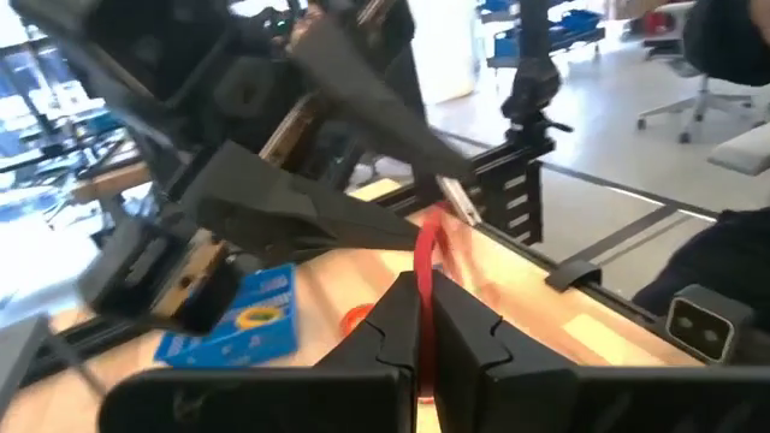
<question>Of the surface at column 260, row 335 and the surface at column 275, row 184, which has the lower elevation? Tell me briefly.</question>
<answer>It's the surface at column 260, row 335.</answer>
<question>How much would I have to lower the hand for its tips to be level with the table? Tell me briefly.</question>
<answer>The drop is 9.3 inches.</answer>
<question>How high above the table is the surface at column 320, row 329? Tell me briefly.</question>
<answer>It's 0.0 inches up.</answer>
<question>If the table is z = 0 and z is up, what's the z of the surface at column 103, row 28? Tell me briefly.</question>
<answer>It's 12.7 inches up.</answer>
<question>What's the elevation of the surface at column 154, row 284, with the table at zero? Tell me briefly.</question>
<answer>Its height is 9.3 inches.</answer>
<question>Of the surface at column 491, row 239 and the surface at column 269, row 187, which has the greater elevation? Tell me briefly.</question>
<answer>It's the surface at column 269, row 187.</answer>
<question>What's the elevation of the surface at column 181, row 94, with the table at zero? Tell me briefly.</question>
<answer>It's 11.7 inches up.</answer>
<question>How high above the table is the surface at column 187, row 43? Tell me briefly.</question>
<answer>Its height is 12.3 inches.</answer>
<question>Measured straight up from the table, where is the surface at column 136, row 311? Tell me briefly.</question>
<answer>Its height is 9.1 inches.</answer>
